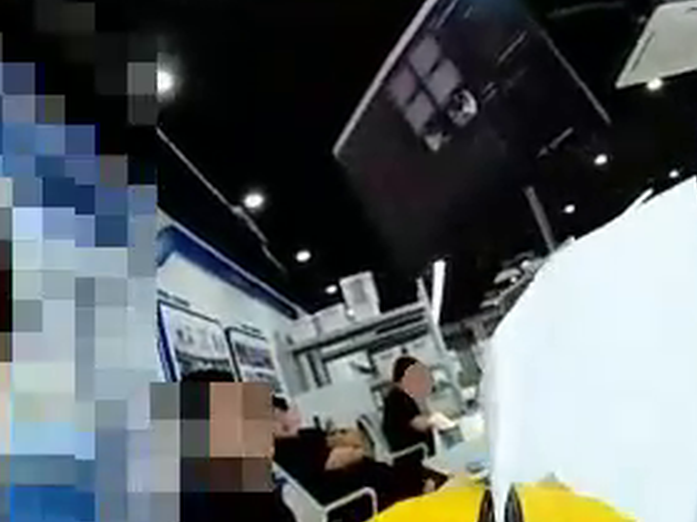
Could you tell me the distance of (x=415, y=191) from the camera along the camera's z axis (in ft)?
3.290

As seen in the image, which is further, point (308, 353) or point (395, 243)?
point (308, 353)

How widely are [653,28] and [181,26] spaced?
266.4 centimetres

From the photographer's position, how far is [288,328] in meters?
5.232

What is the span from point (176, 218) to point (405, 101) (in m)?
2.830

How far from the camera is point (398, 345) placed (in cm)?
508.2

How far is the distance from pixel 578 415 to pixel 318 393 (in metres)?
4.798

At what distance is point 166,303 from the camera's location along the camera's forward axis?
2.936 m

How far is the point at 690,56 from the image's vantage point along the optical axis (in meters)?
2.834

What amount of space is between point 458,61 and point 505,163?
0.186 meters

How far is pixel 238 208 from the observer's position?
4232mm

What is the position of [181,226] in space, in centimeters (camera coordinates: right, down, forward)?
(-117.1, -22.8, 351.1)

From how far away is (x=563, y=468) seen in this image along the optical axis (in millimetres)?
123

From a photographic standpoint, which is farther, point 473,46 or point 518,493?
point 473,46

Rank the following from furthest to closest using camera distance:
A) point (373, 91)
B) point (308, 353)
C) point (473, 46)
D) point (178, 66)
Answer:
1. point (308, 353)
2. point (178, 66)
3. point (373, 91)
4. point (473, 46)

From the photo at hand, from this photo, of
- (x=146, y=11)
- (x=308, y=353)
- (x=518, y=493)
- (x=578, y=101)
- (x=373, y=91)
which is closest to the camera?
(x=518, y=493)

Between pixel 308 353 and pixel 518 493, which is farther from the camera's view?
pixel 308 353

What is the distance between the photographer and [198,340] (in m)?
3.180

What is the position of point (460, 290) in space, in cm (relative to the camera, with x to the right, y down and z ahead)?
(114.9, 31.0, 531.1)

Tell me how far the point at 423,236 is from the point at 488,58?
396mm

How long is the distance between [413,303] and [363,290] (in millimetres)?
499

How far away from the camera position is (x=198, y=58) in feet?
8.729

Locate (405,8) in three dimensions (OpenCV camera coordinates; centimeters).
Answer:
(24.7, -135.6, 260.3)
